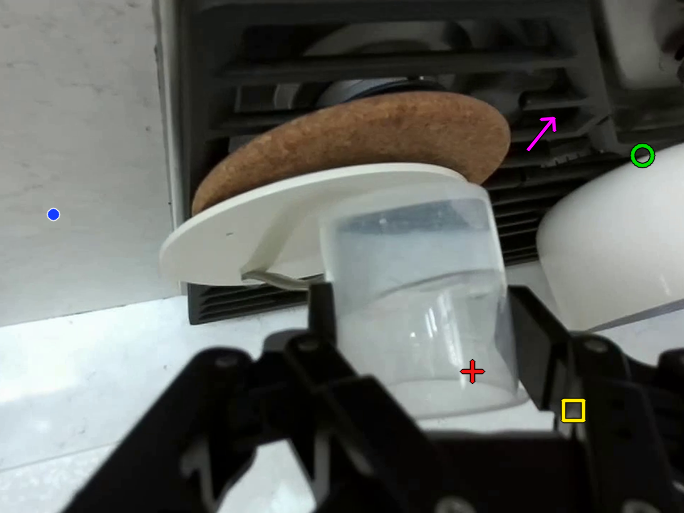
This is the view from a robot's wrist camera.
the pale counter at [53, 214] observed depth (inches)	14.2
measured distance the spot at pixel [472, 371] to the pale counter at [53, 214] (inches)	12.8
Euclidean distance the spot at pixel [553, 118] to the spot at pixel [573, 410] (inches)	9.8
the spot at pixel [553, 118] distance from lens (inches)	12.2
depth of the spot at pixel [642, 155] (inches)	15.8
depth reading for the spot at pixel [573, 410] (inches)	4.0
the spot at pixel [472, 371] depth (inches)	5.8
